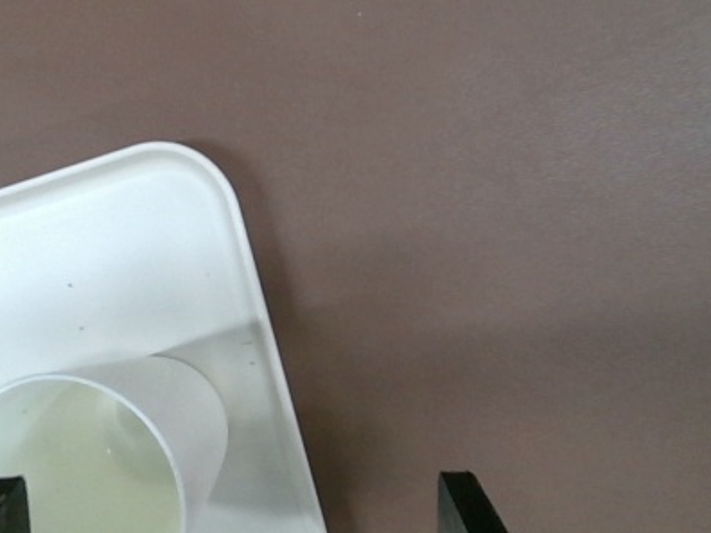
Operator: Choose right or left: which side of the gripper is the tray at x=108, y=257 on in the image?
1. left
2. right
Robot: 1
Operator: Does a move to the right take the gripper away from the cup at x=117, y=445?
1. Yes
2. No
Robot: 1
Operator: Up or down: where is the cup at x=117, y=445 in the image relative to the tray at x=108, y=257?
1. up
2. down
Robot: 2
